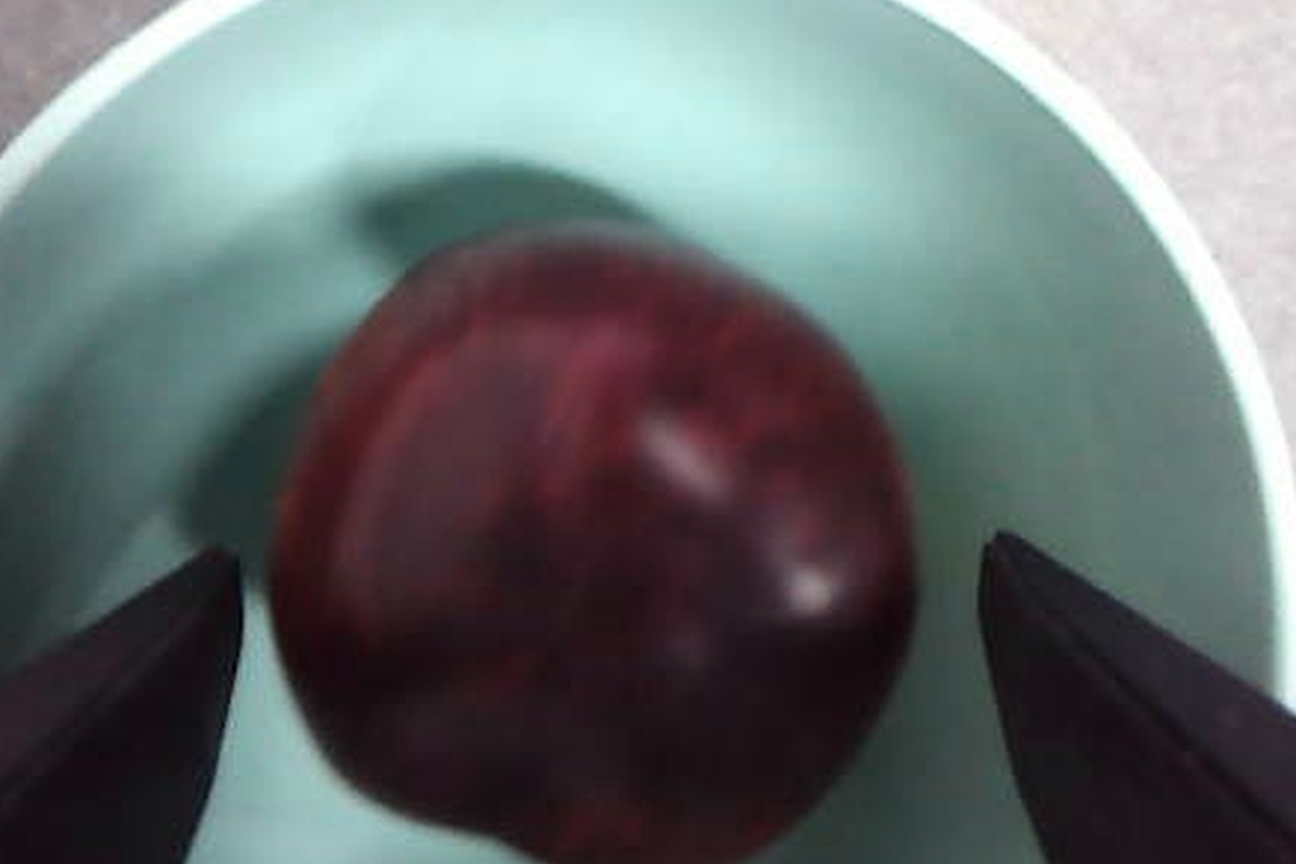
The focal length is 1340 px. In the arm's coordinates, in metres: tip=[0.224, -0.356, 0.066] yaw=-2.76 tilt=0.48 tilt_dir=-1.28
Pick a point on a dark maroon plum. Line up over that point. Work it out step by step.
Dark maroon plum: pixel (596, 436)
Where the gripper would land: (627, 579)
Error right in the picture: about -0.003 m
Error up in the picture: about 0.013 m
Picture right, in the arm's axes = (cos(yaw), sin(yaw)) = (cos(-2.76), sin(-2.76)) = (-0.928, -0.372)
Picture up, in the arm's axes = (-sin(yaw), cos(yaw)) = (0.372, -0.928)
Move = error right * picture right + error up * picture up = -0.003 * (-0.928, -0.372) + 0.013 * (0.372, -0.928) = (0.008, -0.011) m
Target = tip + move = (0.224, -0.356) + (0.008, -0.011) = (0.232, -0.367) m
Length of the move = sqrt(0.008^2 + (-0.011)^2) = 0.014 m
Lined up to begin with (within 0.02 m)? 0.014 < 0.02, so yes
